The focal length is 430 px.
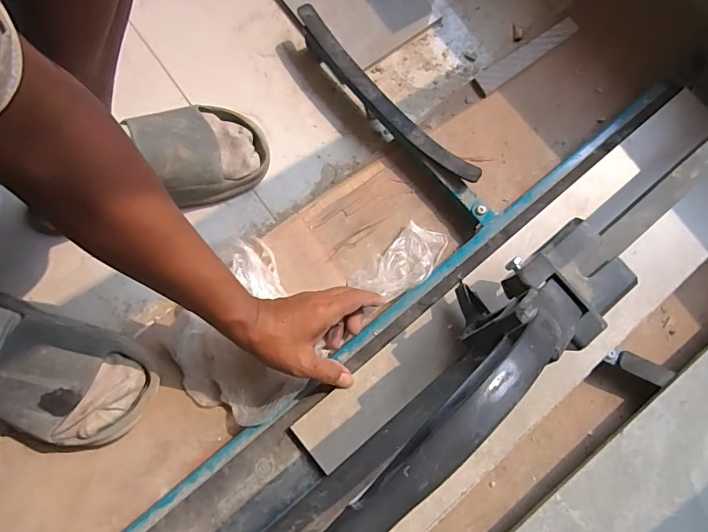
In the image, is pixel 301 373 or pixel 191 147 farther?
pixel 191 147

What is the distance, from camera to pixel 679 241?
451 mm

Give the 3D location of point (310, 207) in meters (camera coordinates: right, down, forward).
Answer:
(-0.051, -0.071, 0.524)

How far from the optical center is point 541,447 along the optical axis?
1.537 ft

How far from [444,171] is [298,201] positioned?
0.589ft

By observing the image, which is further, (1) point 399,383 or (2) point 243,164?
(2) point 243,164

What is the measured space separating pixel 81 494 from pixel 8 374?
5.80 inches

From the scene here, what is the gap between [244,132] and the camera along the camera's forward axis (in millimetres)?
518

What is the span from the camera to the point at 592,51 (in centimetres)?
54.6

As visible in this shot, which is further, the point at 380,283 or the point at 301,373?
the point at 380,283

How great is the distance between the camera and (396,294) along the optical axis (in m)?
0.483

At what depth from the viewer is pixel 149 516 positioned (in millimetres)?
448

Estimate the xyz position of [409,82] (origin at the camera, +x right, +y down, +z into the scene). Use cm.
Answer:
(7.5, -24.4, 56.1)

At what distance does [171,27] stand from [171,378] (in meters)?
0.451

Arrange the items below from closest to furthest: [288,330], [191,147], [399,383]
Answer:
[288,330] < [399,383] < [191,147]

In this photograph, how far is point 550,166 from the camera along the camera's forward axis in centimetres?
52.2

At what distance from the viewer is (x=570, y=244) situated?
364 mm

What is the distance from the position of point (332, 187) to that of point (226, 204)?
0.130 meters

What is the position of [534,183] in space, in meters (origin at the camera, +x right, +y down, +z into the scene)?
(0.224, -0.103, 0.515)

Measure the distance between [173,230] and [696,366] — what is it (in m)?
0.531

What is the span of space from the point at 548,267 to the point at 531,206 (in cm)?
17.1

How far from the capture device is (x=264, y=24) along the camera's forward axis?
57.5 cm

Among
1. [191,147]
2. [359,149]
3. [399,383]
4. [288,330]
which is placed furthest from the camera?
[359,149]
